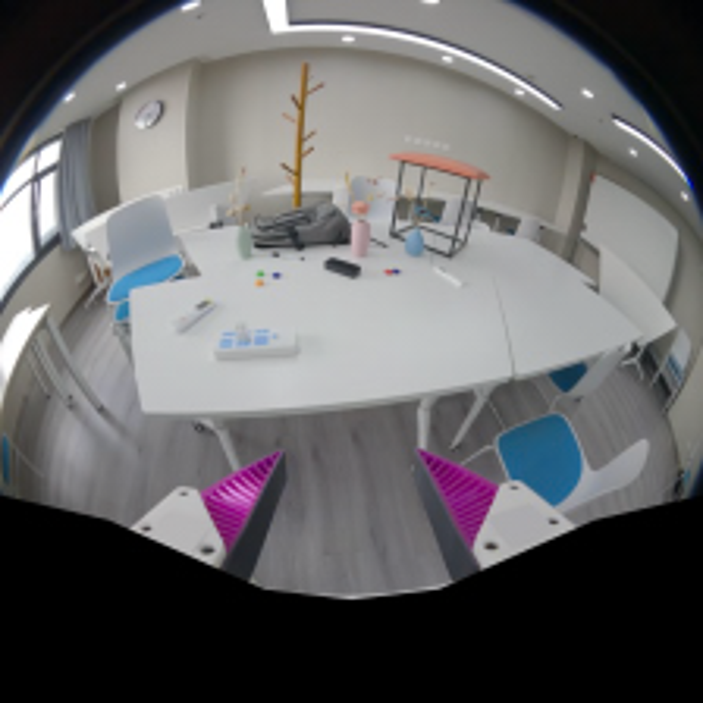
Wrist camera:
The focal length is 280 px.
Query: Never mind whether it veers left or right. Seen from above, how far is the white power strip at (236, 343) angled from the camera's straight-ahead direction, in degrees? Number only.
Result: 79
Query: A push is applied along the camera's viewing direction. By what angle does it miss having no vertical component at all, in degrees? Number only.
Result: 44
